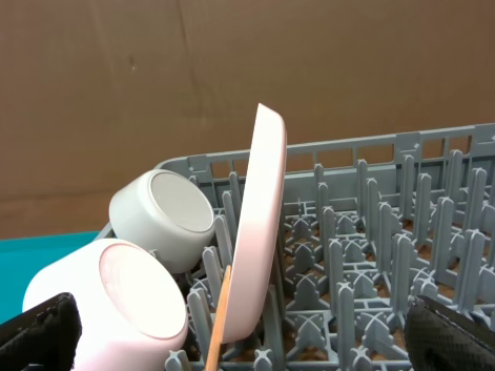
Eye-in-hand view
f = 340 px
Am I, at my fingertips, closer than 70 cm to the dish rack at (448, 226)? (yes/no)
yes

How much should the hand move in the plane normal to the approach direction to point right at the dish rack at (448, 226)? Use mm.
195 mm to the right and 95 mm down

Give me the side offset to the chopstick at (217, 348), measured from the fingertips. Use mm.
15 mm to the left

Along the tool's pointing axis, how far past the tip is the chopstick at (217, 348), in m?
0.078 m

